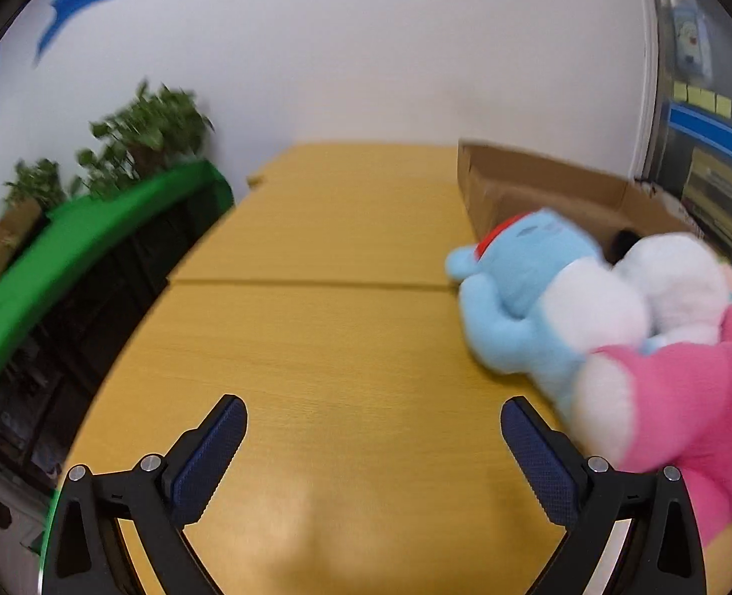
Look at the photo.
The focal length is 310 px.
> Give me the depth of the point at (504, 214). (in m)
about 0.310 m
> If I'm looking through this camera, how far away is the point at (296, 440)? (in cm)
about 19.6 cm
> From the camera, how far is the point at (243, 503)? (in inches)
about 6.1 in
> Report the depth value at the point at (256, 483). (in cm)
about 16.8 cm
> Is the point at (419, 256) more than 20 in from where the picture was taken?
no
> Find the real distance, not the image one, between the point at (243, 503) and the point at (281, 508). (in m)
about 0.026 m
